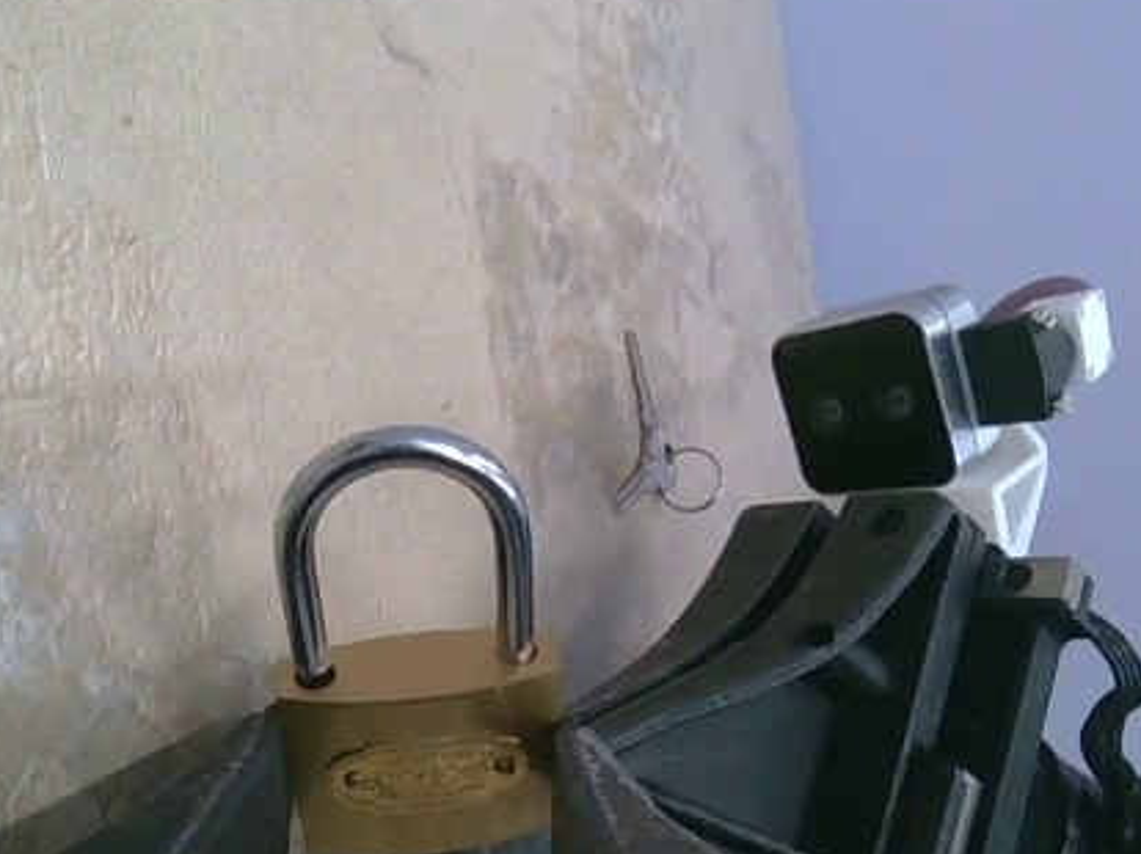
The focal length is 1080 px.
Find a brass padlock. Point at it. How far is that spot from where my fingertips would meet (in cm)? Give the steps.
Where the fingertips would meet: pixel (421, 762), depth ≈ 14.8 cm
Brass padlock: pixel (417, 734), depth ≈ 14.0 cm
Ahead = object depth - fingertip depth = 14.0 - 14.8 = -0.8 cm
Right of the fingertips ≈ 0.0 cm
Down from the fingertips ≈ -0.5 cm
Distance = √(ahead² + right² + down²) = √((-0.8)² + 0.0² + (-0.5)²) = 0.9 cm
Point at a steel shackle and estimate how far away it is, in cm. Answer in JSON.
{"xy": [447, 453], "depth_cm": 12.5}
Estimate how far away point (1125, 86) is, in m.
0.528
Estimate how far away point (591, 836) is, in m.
0.106
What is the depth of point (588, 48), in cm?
29.5
